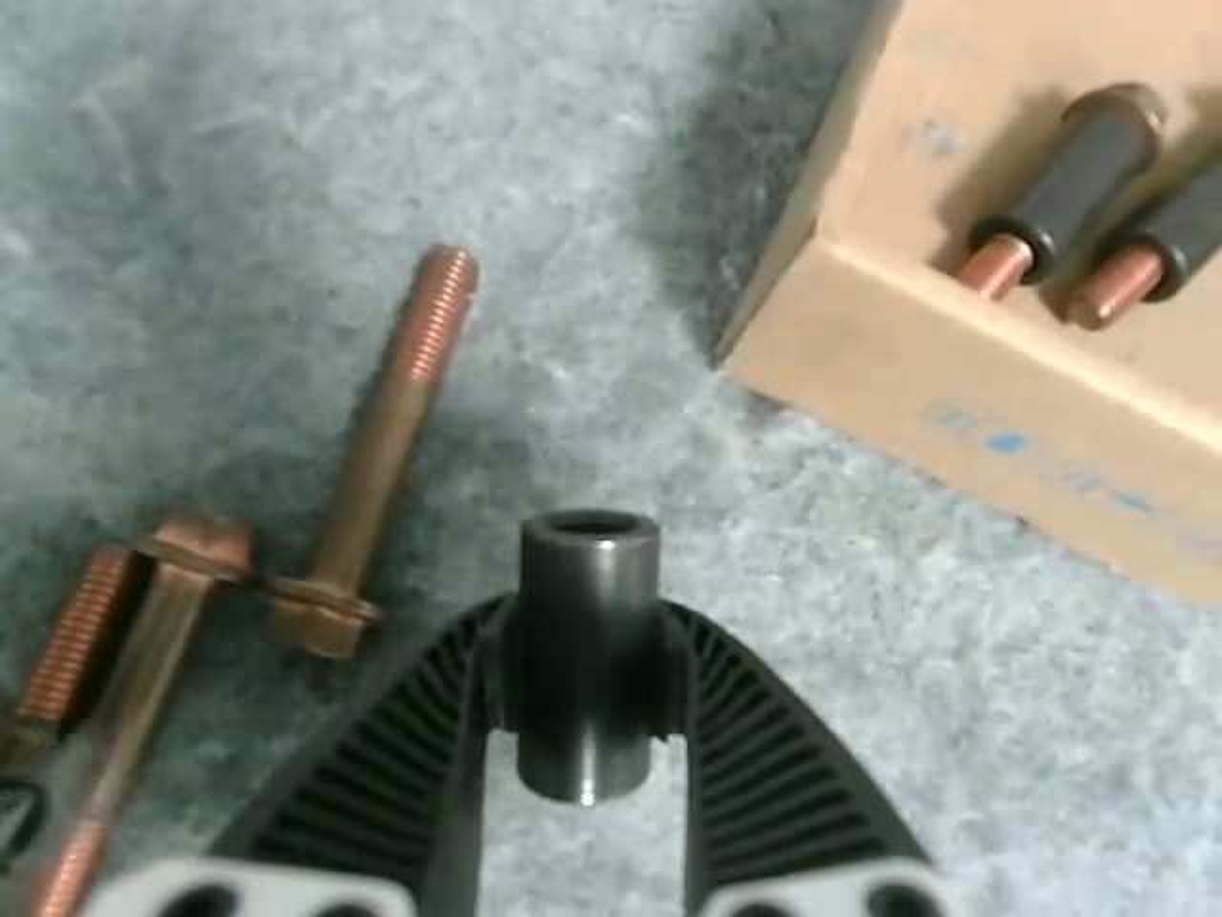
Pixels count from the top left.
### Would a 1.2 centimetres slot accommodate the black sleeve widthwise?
No.

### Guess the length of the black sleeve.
4 centimetres.

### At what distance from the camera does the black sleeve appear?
11 centimetres.

